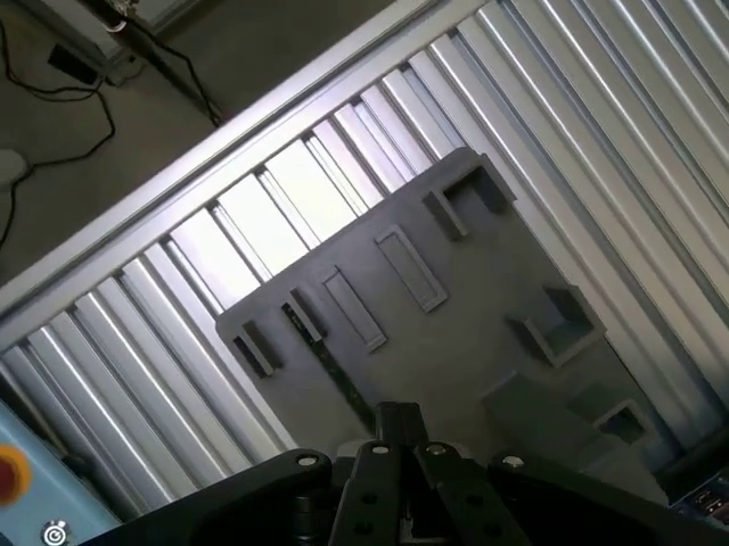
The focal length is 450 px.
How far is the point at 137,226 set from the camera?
12.08 inches

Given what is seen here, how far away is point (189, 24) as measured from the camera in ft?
3.652

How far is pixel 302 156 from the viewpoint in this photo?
0.301 metres

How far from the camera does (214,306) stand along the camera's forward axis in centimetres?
30.4

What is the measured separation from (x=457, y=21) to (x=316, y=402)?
10.74 inches

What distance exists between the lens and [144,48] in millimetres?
397

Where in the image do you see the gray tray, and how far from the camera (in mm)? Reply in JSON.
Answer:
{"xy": [456, 341], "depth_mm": 293}

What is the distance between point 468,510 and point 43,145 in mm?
1423

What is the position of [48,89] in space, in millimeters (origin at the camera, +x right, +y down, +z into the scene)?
(-818, -491, 1150)

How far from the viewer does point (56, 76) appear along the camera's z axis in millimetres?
1149

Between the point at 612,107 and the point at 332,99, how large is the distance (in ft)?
0.626

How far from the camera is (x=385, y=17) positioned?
0.981 feet

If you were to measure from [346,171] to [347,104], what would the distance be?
45 millimetres

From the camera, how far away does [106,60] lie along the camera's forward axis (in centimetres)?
106.3

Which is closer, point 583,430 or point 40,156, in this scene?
point 583,430

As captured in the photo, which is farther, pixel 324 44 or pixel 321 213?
pixel 324 44

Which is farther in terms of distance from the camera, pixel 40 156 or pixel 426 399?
pixel 40 156

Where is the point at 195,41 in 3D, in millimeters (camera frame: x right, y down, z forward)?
(-423, -595, 1115)
